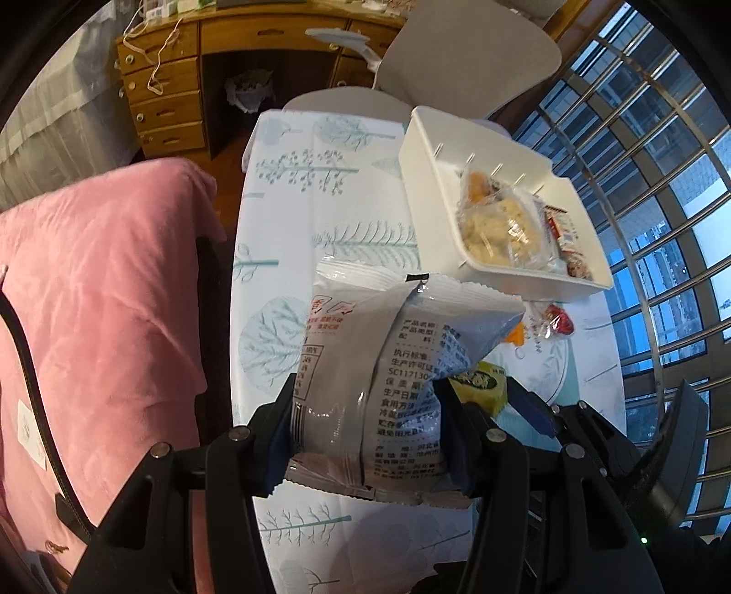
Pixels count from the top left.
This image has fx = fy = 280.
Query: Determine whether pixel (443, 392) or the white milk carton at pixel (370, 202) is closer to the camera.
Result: I can't spot any white milk carton.
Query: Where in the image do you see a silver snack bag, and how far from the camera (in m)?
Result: (384, 379), 0.075 meters
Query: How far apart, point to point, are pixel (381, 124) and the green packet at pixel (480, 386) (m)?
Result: 0.417 meters
